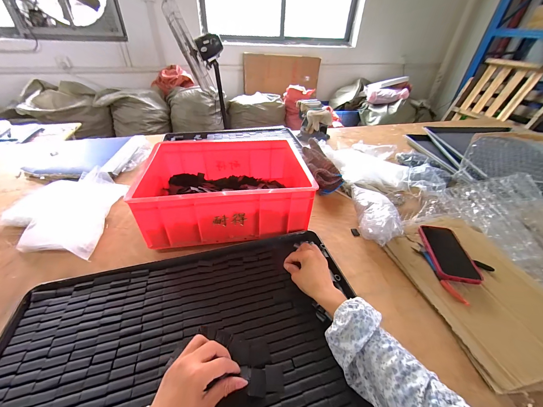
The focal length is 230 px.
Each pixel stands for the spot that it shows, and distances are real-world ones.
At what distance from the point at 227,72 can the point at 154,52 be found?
0.71 m

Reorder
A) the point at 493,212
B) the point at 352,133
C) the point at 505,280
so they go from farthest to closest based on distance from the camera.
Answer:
the point at 352,133 → the point at 493,212 → the point at 505,280

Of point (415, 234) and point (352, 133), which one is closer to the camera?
point (415, 234)

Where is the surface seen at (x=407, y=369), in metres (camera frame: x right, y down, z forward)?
(0.175, 0.214, 0.296)

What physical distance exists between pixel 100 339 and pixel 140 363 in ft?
0.29

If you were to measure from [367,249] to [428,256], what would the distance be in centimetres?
12.9

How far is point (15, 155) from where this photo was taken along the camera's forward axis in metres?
0.84

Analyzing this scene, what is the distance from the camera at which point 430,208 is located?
2.352 feet

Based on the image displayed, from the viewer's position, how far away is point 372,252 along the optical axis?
0.56 meters

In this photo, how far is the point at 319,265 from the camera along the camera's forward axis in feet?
1.38

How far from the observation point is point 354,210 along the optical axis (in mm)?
672

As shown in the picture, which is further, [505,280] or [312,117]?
[312,117]

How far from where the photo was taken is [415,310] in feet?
1.49

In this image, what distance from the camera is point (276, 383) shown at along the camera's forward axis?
0.34 meters

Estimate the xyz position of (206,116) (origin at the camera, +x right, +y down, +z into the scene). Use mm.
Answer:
(-630, -853, 2249)

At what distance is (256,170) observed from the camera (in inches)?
30.20

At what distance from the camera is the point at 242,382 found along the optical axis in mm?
310

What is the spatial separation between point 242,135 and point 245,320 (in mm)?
869

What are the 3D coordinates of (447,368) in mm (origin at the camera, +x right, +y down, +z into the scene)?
(291, 274, 382)

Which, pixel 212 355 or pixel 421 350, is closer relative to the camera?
pixel 212 355

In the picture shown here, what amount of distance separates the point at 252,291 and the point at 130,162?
2.301 ft

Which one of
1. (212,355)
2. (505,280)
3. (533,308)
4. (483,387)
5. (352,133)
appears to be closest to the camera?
(212,355)

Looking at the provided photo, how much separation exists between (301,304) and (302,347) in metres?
0.07
